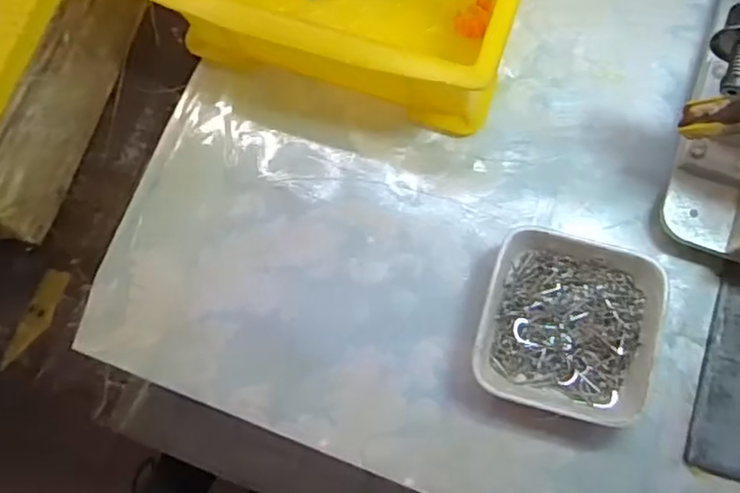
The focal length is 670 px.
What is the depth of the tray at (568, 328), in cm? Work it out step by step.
Edges: (483, 305), (655, 350)
True span ≈ 8.5 cm
Span in pixels = √((655 − 483)² + (350 − 305)²) = 178 px
Distance from the camera = focal length × true span ÷ span in pixels = 670 × 8.5 ÷ 178 = 32.0 cm
